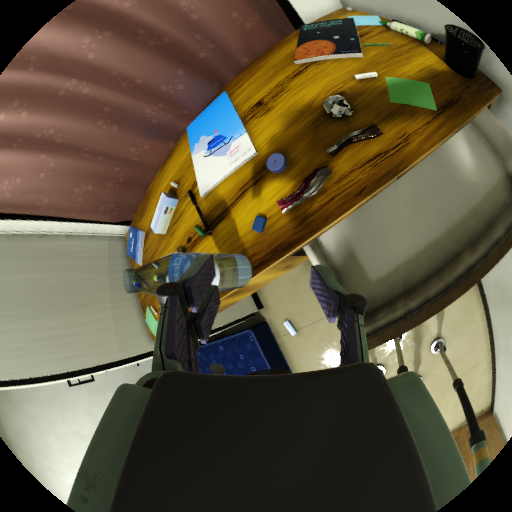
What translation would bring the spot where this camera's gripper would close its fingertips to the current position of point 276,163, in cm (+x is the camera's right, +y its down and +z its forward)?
(2.8, -17.6, 15.6)

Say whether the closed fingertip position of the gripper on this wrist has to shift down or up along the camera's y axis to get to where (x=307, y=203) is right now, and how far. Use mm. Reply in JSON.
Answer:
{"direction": "up", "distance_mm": 102}

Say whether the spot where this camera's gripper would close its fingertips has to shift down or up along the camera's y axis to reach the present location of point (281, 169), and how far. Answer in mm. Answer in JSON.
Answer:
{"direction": "up", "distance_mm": 166}

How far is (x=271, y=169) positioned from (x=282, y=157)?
0.028 meters

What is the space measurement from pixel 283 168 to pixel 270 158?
1.19 inches

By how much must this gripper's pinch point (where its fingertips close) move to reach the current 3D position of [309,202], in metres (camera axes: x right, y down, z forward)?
(0.075, -0.104, 0.140)

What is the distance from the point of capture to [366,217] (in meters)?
0.315

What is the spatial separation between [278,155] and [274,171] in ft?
0.096

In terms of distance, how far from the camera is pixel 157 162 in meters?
0.519

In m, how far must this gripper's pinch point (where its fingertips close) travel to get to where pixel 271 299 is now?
1.083

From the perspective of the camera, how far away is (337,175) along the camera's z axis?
24.3 cm

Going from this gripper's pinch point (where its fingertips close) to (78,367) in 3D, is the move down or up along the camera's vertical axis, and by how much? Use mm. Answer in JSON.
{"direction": "down", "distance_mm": 328}

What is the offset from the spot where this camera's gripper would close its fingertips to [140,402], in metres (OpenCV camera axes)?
(-0.033, 0.013, -0.101)

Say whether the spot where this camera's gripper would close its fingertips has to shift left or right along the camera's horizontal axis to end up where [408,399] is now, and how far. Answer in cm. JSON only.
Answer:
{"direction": "right", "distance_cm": 3.0}

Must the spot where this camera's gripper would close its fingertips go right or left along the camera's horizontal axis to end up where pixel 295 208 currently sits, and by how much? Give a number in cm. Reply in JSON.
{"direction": "right", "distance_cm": 5.6}

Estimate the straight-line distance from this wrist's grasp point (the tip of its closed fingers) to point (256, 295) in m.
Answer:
1.117

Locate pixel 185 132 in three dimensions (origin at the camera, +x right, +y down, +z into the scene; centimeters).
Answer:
(-21.8, -38.2, 46.9)

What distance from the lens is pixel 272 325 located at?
3.857 feet

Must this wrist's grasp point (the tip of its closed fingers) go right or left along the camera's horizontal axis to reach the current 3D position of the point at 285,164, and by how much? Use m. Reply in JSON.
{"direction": "right", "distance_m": 0.043}

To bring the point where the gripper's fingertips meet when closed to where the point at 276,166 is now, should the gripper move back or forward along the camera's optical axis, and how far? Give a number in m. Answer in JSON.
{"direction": "forward", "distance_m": 0.156}
